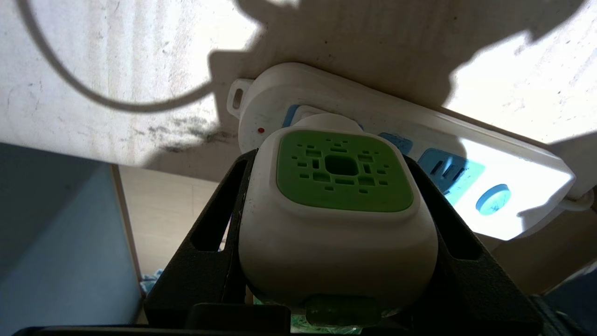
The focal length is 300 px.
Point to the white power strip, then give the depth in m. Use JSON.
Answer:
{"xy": [466, 154], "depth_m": 0.144}

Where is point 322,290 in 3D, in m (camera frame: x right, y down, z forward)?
(0.006, 0.028, 0.072)

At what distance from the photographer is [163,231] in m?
1.19

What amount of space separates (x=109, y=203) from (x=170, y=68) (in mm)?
1003

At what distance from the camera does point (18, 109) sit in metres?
0.17

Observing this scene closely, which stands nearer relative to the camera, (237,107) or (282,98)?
(282,98)

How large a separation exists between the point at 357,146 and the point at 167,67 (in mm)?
110

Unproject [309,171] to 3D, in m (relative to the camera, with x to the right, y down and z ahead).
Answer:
(0.003, 0.000, 0.081)

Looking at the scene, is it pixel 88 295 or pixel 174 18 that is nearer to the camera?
pixel 174 18

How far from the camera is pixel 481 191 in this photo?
158 millimetres

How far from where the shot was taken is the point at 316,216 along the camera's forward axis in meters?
0.07

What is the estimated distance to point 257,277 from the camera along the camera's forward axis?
0.07 meters

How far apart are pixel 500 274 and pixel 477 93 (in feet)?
0.37

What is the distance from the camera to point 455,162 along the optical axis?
14.6 cm

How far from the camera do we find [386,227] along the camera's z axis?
0.07 metres

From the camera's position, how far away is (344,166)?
87mm

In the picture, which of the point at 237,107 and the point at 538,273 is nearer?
the point at 237,107

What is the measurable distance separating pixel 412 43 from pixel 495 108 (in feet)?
0.20
